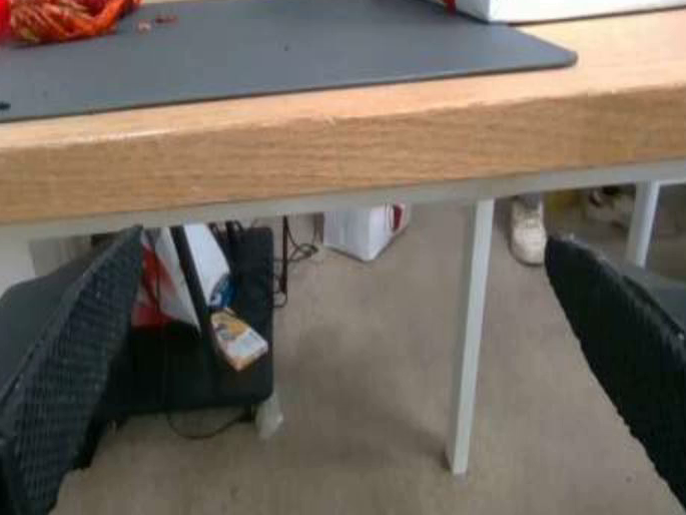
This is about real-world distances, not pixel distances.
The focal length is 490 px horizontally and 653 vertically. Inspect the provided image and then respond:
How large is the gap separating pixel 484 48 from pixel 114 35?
249 millimetres

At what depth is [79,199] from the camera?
0.159 m

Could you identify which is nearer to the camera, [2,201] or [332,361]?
[2,201]

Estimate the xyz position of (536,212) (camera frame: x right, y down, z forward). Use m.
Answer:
(0.651, -0.117, 1.693)

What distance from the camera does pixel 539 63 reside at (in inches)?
7.47

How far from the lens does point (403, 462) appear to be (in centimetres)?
107.2

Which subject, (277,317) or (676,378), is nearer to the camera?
(676,378)

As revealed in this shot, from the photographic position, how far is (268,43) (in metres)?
0.255

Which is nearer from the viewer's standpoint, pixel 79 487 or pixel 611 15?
pixel 611 15

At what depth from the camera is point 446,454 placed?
42.88 inches

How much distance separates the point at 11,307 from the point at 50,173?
8.7 centimetres

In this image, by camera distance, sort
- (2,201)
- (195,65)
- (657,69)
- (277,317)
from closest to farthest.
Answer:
1. (2,201)
2. (657,69)
3. (195,65)
4. (277,317)

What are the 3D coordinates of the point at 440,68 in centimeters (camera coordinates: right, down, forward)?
(3.8, -5.6, 19.0)

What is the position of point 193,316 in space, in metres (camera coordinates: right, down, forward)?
(-0.377, 0.110, 1.202)

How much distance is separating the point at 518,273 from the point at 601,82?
1.525m

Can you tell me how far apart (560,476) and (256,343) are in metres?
0.689

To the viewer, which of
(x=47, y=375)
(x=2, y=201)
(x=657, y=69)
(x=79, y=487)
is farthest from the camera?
(x=79, y=487)

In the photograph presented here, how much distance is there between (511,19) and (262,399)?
3.074 feet

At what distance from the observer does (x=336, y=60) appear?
0.214 m

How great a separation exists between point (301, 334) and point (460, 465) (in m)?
0.513

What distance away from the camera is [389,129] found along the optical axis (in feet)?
0.528

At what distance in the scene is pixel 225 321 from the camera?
3.990 ft

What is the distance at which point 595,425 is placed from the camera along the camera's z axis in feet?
3.805
